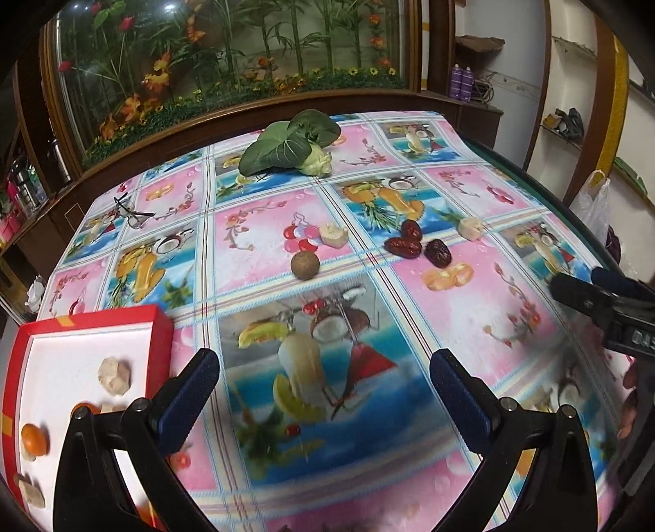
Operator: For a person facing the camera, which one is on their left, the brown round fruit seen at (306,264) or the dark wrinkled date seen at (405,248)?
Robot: The dark wrinkled date
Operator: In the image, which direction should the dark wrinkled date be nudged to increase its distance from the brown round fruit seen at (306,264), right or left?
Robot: Right
